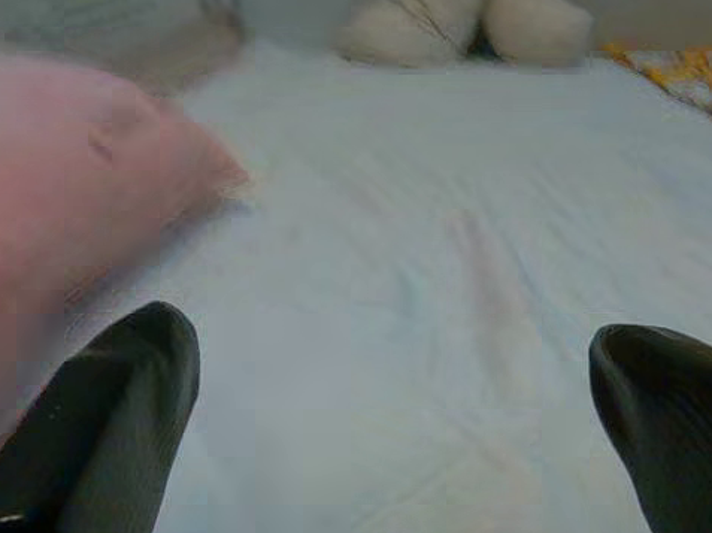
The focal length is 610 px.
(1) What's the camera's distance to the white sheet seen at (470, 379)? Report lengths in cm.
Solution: It's roughly 34.4 centimetres from the lens.
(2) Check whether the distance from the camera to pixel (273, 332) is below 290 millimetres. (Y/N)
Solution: N.
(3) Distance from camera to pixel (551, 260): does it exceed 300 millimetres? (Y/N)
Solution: Y.
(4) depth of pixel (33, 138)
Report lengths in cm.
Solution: It's 33.3 centimetres away.
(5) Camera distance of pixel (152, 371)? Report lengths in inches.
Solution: Depth: 3.2 inches.
